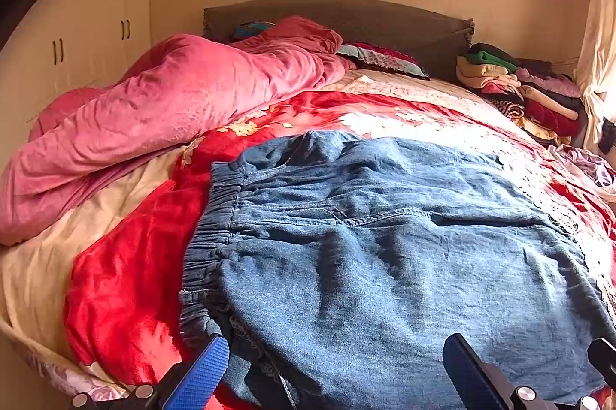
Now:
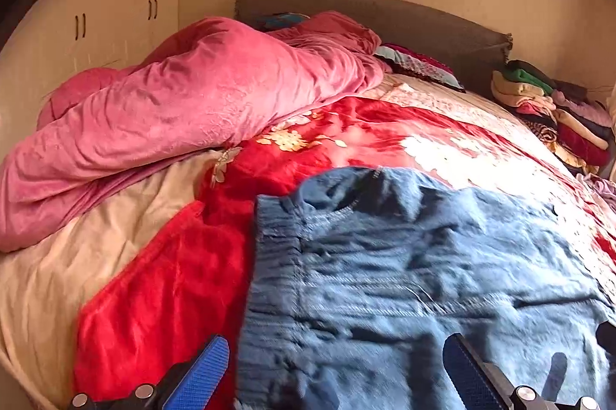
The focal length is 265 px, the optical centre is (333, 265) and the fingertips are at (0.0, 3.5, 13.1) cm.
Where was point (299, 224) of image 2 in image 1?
[242, 177]
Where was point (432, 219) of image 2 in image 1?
[346, 157]
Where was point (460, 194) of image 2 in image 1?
[378, 141]
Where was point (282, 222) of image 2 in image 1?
[229, 177]
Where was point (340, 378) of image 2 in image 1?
[257, 264]
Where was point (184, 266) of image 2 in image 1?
[157, 217]
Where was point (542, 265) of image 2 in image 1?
[475, 197]
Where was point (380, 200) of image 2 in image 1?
[307, 154]
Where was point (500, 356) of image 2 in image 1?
[412, 253]
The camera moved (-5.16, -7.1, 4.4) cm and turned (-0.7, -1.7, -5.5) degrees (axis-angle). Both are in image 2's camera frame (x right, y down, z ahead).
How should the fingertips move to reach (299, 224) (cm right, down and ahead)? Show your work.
Same point in image 1: (242, 177)
Lens distortion: too large to triangulate
Depth by eye: about 21.4 cm
Right of the camera = (x - centre x) * depth / focal length = (299 - 333) * 21.4 / 265 = -2.7 cm
Down from the camera = (y - centre y) * depth / focal length = (224 - 265) * 21.4 / 265 = -3.3 cm
From the fingertips = (right, down, depth) - fingertips = (-2.7, -3.3, 21.4) - (0.0, 3.5, 13.1) = (-2.7, -6.8, 8.3) cm
Between the fingers? no
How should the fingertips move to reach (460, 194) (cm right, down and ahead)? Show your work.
Same point in image 1: (378, 141)
Lens distortion: too large to triangulate
Depth by eye: about 23.1 cm
Right of the camera: about 12.4 cm
Down from the camera: about -6.9 cm
From the fingertips = (right, down, depth) - fingertips = (12.4, -6.9, 23.1) - (0.0, 3.5, 13.1) = (12.4, -10.4, 10.0) cm
Between the fingers? no
